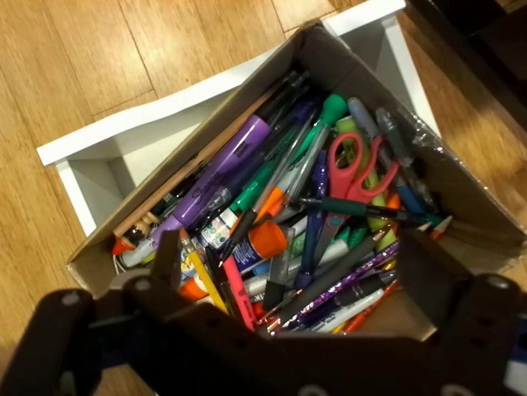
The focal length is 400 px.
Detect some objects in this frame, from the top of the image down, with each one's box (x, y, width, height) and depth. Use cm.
1. white drawer: [37, 0, 401, 235], 43.7 cm
2. purple marker: [116, 73, 190, 194], 28.0 cm
3. green marker: [230, 95, 117, 119], 30.8 cm
4. blue pen: [347, 97, 80, 117], 29.2 cm
5. red scissors: [315, 132, 84, 130], 30.1 cm
6. blue pen: [294, 150, 34, 140], 31.4 cm
7. dark green pen: [295, 197, 145, 28], 29.3 cm
8. green marker: [346, 227, 23, 22], 33.3 cm
9. pink highlighter: [222, 256, 34, 75], 31.5 cm

